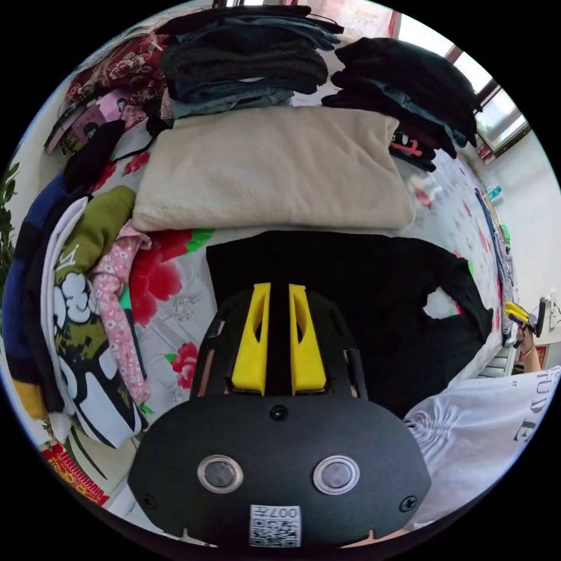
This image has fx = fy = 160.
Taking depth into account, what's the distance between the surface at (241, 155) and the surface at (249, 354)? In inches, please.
My estimate is 10.3 in.
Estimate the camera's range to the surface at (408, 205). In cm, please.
Looks like 21.9 cm.
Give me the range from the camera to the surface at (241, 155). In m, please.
Around 0.196 m.
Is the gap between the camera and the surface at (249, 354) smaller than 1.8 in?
No.
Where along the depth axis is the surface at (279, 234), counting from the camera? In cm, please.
Looks like 22.7 cm.
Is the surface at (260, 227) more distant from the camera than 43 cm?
No.
